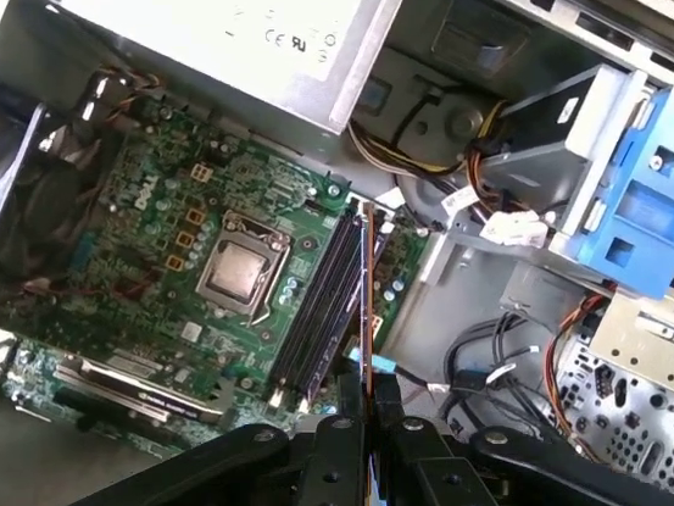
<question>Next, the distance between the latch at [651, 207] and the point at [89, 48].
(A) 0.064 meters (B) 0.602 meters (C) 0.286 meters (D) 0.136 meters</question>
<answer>(C) 0.286 meters</answer>
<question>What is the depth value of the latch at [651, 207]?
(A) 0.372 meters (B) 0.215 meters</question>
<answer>(B) 0.215 meters</answer>
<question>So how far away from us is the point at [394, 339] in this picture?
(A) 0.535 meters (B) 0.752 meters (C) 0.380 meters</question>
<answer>(C) 0.380 meters</answer>
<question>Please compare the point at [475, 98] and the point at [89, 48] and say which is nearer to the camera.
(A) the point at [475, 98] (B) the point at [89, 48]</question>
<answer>(B) the point at [89, 48]</answer>
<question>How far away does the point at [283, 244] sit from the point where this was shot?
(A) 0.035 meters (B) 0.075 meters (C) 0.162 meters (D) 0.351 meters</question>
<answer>(D) 0.351 meters</answer>
